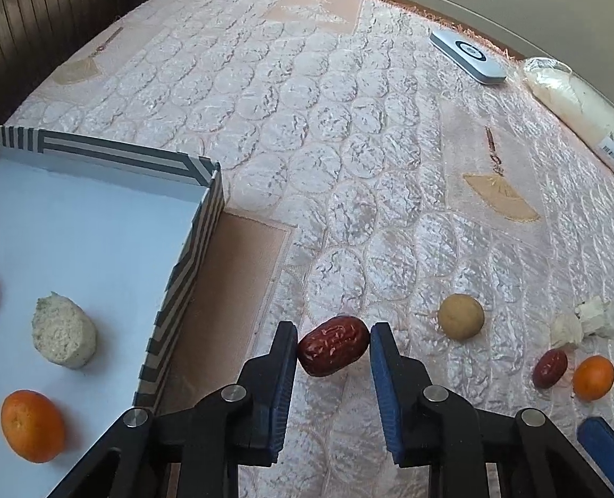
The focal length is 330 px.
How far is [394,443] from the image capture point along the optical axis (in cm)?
6.8

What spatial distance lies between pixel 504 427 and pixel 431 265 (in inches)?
4.90

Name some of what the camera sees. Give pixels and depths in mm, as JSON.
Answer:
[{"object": "box", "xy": [187, 249], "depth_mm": 126}, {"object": "date", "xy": [334, 344], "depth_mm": 111}, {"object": "bed", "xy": [336, 174], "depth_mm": 196}]

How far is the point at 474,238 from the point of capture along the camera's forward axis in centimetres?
19.3

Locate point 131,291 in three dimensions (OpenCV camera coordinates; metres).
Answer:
(-0.087, 0.020, 0.144)

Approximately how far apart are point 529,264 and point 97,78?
1.234ft

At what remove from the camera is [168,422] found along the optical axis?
0.069m

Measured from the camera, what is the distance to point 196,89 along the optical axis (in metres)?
0.216

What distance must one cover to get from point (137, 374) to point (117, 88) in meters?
0.216

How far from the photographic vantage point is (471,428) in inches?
2.40

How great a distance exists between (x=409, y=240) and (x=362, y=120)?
0.325 ft

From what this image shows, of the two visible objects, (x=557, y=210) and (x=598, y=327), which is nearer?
(x=598, y=327)

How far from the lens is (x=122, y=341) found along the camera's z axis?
0.133m

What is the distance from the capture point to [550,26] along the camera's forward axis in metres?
0.421

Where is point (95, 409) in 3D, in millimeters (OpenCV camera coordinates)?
(-100, 73, 116)

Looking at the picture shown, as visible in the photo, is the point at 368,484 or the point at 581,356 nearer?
the point at 368,484

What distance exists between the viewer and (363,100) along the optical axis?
0.236 metres

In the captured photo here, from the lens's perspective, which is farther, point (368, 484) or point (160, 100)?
point (160, 100)
